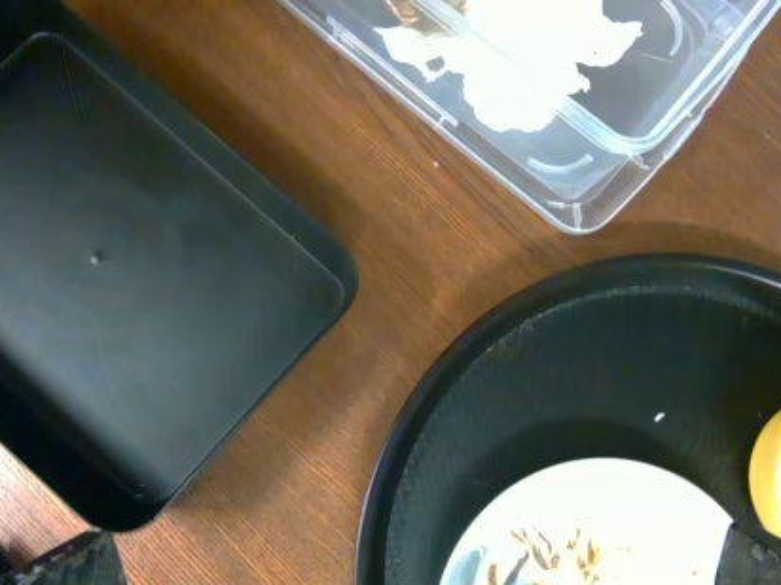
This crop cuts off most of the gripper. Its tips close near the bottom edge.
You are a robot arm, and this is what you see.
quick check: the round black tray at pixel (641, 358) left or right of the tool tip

Right

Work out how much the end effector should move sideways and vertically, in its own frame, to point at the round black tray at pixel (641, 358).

Right by 12.8 cm and down by 9.7 cm

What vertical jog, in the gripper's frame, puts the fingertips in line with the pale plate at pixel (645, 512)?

Down by 16.6 cm

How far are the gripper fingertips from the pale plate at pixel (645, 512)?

28.7 cm

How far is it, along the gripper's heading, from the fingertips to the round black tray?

25.3 cm

